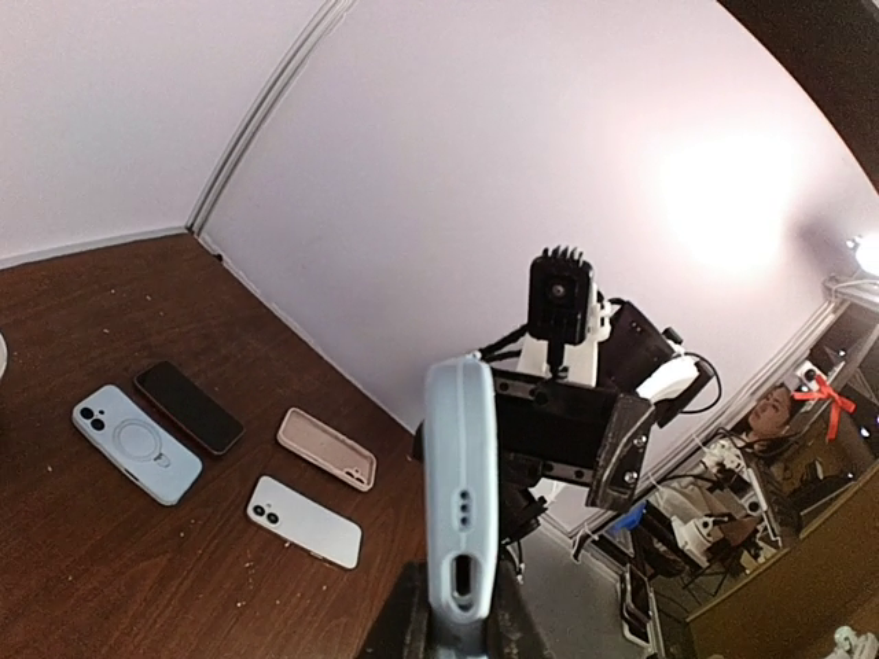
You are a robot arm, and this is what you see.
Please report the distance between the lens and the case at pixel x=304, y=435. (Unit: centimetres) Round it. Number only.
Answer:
62
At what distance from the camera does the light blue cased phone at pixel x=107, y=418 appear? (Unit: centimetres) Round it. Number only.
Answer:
40
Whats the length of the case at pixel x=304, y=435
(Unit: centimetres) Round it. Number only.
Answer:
16
